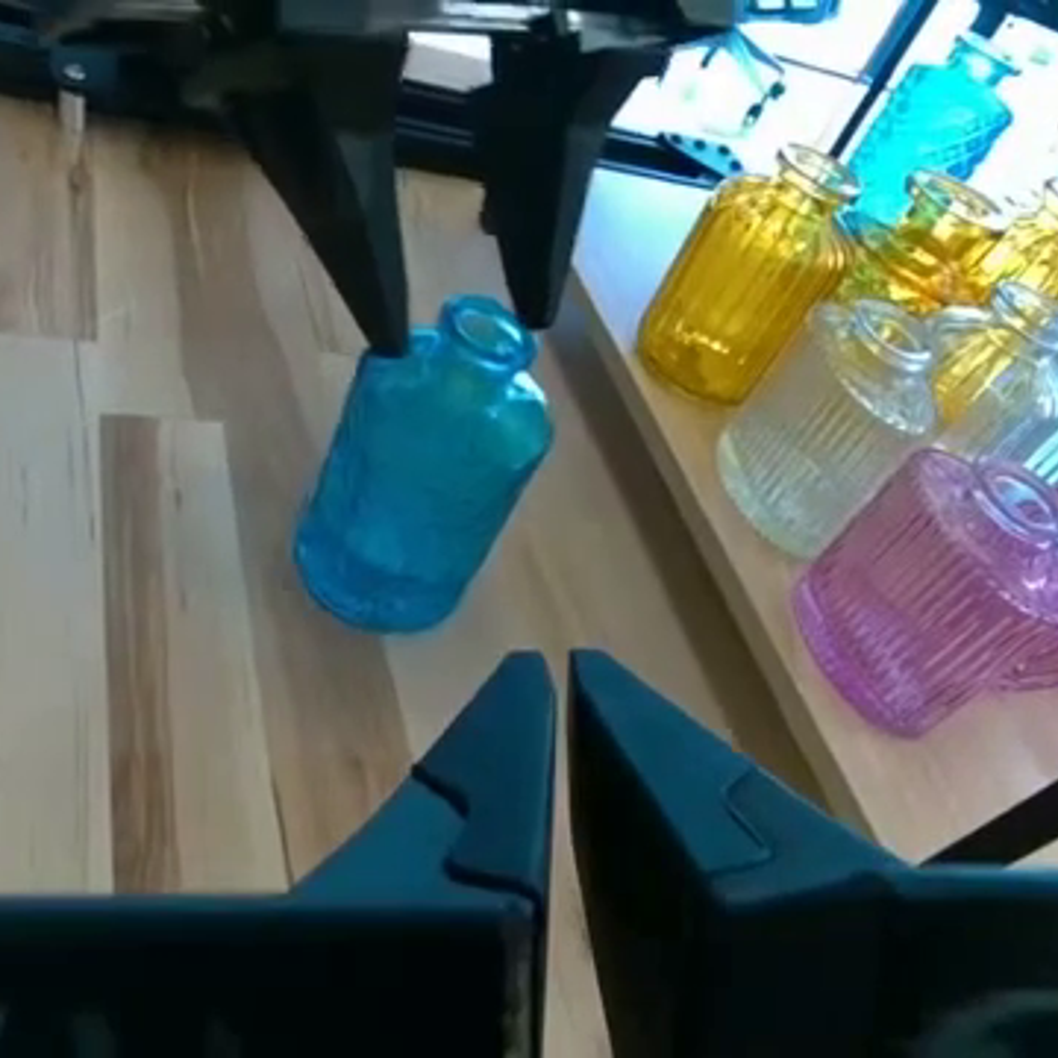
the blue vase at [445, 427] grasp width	6 cm
